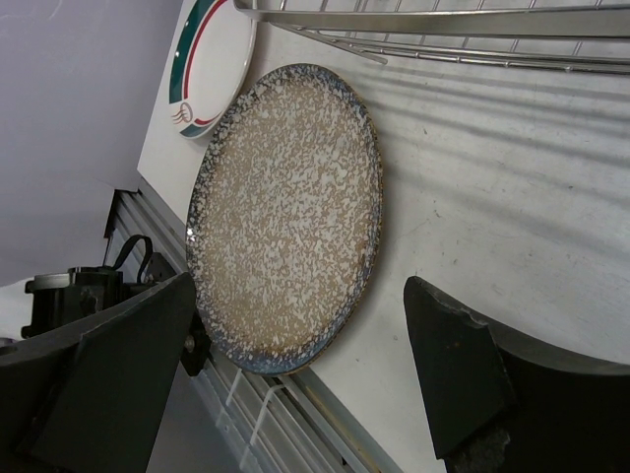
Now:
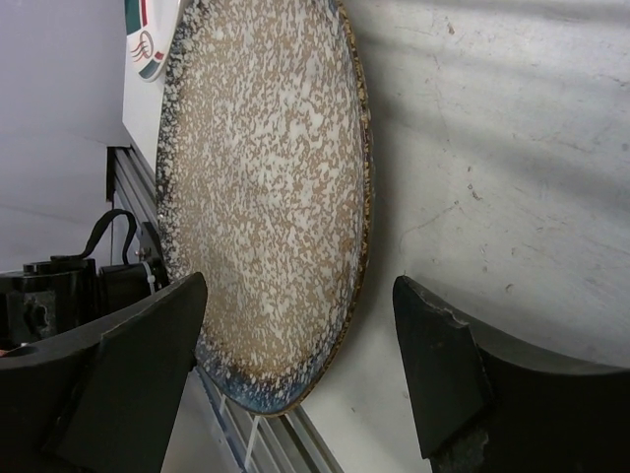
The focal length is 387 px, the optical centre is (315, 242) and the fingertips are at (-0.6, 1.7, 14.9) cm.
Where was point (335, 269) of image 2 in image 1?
[352, 262]
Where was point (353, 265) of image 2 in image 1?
[368, 254]
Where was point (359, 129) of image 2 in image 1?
[377, 177]
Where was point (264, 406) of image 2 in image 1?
[288, 367]
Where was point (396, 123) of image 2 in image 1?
[393, 177]
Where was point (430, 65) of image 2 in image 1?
[414, 148]
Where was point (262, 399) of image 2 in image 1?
[286, 364]
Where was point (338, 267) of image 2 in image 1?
[354, 260]
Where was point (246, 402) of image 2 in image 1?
[270, 370]
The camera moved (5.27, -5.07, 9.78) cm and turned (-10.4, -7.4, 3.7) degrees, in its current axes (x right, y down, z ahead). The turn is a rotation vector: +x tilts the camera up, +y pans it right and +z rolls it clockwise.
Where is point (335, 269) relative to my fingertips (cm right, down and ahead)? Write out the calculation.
In image 1: (352, 262)
Lens distortion: small
Without the rotation = (352, 262) rotated by (10.4, 7.4, -3.7) degrees = (403, 187)
Shift in y = 187 - 269 = -82 px
Pixels from centre = 187 - 242 = -55 px
Depth = (focal length * move down - pixels from centre * move ahead) / shift = (387 * (-5.07) - (-55) * 9.78) / (-82) = (-1962.09 - (-537.9)) / (-82) = -1424.19 / (-82) = 17.4 cm
Right of the camera = (x - centre x) * depth / focal length = (335 - 315) * 17.4 / 387 = 0.9 cm
Down from the camera = (y - centre y) * depth / focal length = (269 - 242) * 17.4 / 387 = 1.2 cm
From the fingertips = (right, down, depth) - fingertips = (0.9, 1.2, 17.4) - (-0.6, 1.7, 14.9) = (1.5, -0.5, 2.5) cm
If I closed now, would that point be between the fingertips? no
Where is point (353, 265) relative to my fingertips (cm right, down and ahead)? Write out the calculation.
In image 1: (368, 254)
Lens distortion: small
Without the rotation = (368, 254) rotated by (10.4, 7.4, -3.7) degrees = (420, 177)
Shift in y = 177 - 265 = -88 px
Pixels from centre = 177 - 242 = -65 px
Depth = (focal length * move down - pixels from centre * move ahead) / shift = (387 * (-5.07) - (-65) * 9.78) / (-88) = (-1962.09 - (-635.7)) / (-88) = -1326.39 / (-88) = 15.1 cm
Right of the camera = (x - centre x) * depth / focal length = (353 - 315) * 15.1 / 387 = 1.5 cm
Down from the camera = (y - centre y) * depth / focal length = (265 - 242) * 15.1 / 387 = 0.9 cm
From the fingertips = (right, down, depth) - fingertips = (1.5, 0.9, 15.1) - (-0.6, 1.7, 14.9) = (2.1, -0.8, 0.2) cm
If I closed now, would that point be between the fingertips? maybe
